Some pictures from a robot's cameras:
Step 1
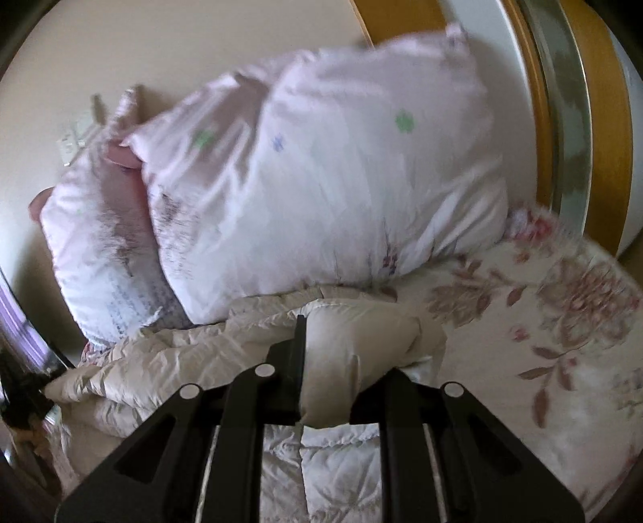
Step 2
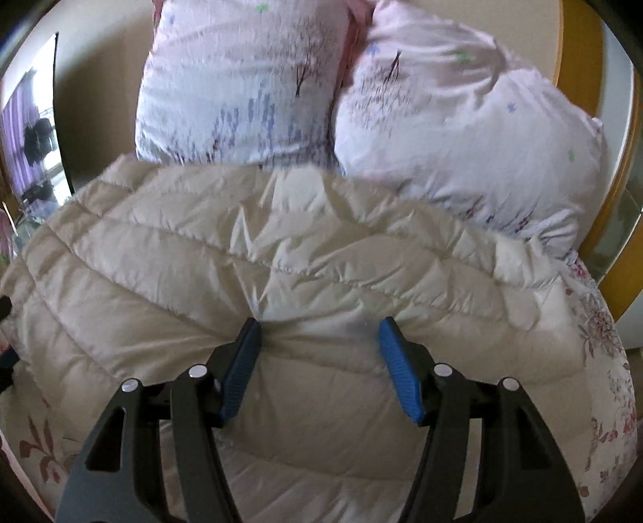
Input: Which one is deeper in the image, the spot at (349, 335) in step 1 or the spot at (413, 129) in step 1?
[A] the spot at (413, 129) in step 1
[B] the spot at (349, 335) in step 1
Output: [A] the spot at (413, 129) in step 1
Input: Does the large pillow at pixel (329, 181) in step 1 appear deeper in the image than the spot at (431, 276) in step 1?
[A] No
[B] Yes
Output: [A] No
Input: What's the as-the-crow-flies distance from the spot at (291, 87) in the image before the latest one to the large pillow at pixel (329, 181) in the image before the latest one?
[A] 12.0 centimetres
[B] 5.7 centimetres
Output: [A] 12.0 centimetres
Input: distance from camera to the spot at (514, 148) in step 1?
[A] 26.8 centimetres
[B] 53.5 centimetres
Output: [A] 26.8 centimetres
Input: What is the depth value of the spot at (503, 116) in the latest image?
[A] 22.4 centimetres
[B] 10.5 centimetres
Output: [A] 22.4 centimetres
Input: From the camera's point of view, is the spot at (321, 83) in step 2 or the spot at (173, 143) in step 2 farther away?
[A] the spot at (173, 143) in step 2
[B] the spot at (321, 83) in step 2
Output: [A] the spot at (173, 143) in step 2
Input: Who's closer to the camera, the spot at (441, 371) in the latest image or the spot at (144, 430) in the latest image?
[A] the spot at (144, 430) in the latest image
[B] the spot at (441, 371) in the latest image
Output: [A] the spot at (144, 430) in the latest image
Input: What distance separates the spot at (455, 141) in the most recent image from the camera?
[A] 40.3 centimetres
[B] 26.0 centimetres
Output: [B] 26.0 centimetres
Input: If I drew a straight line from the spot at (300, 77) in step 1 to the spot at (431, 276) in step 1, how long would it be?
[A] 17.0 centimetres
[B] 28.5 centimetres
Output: [B] 28.5 centimetres
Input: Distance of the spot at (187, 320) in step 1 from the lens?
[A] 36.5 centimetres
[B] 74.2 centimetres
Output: [A] 36.5 centimetres
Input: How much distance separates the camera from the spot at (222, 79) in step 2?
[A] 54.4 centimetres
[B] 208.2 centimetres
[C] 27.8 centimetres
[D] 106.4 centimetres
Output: [C] 27.8 centimetres
